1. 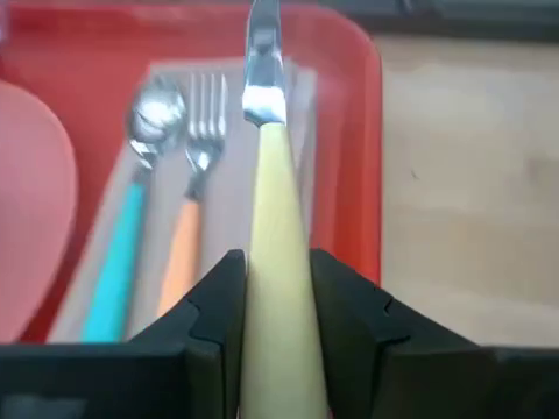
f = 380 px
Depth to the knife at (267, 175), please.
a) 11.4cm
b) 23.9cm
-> a)
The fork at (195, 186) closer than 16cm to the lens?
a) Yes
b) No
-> b)
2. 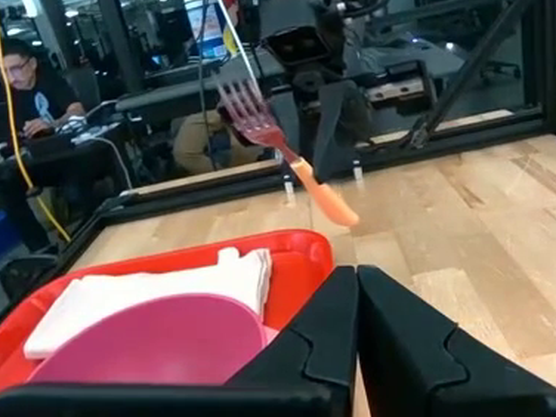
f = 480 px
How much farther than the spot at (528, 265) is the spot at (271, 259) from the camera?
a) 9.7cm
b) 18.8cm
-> a)
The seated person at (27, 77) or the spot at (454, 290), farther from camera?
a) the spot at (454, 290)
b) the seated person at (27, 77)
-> b)
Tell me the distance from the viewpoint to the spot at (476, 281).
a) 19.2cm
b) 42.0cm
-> b)
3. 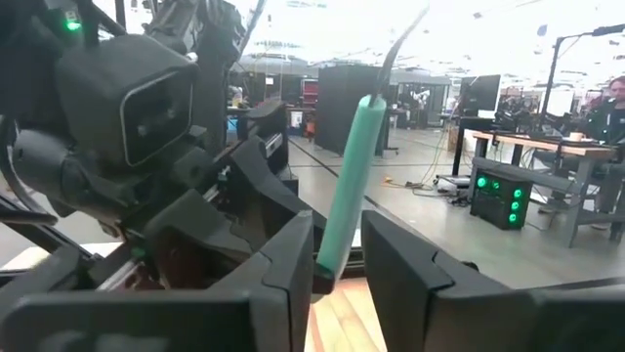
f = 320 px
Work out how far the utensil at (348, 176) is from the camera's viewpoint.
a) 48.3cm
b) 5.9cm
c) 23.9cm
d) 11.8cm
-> d)
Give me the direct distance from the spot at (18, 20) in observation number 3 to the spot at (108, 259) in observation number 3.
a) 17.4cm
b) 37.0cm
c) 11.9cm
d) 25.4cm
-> c)
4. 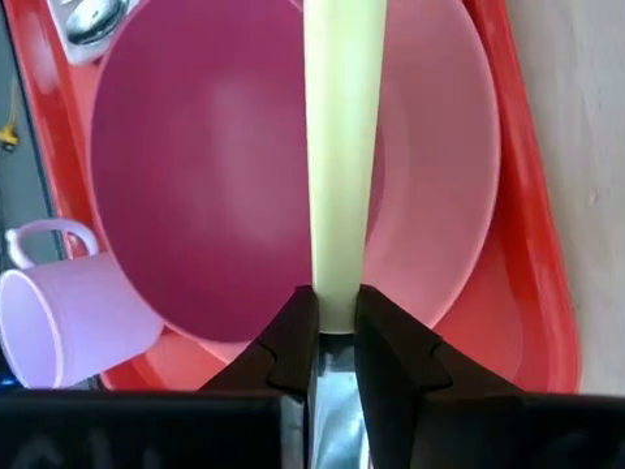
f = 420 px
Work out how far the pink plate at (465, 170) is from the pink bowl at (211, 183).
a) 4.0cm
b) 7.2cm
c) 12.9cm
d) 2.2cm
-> c)
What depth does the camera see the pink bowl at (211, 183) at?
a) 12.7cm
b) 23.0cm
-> b)
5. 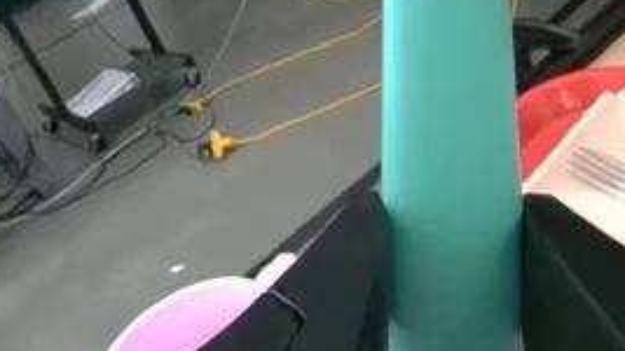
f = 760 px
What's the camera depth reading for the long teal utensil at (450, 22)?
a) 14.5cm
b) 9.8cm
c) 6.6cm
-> b)
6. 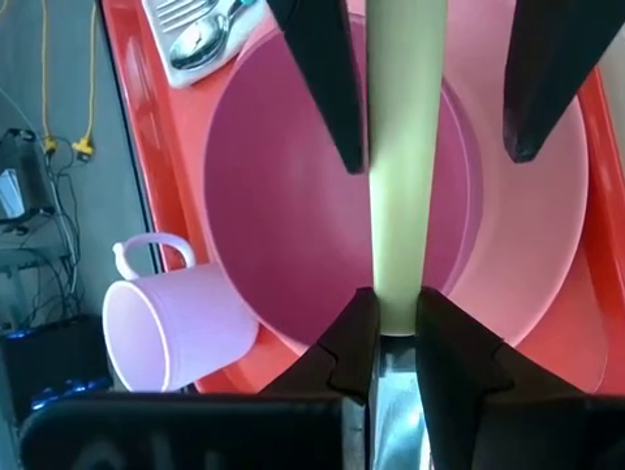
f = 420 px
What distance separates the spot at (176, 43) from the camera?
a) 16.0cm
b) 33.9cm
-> b)
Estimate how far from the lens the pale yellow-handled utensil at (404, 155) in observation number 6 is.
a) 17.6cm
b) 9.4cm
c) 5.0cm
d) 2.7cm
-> b)
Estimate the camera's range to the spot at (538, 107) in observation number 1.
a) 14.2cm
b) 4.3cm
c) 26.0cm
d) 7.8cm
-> c)
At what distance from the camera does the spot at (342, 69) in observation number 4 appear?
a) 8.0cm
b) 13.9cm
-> a)
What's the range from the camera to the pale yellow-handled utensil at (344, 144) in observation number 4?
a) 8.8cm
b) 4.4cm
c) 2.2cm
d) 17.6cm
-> a)
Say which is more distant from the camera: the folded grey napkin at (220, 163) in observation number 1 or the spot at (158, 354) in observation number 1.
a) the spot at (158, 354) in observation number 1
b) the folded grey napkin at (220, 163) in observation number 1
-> b)
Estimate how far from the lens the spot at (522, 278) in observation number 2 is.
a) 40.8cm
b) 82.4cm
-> a)
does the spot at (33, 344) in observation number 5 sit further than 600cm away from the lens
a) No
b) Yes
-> a)
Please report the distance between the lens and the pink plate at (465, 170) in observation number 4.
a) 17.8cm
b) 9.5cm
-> a)
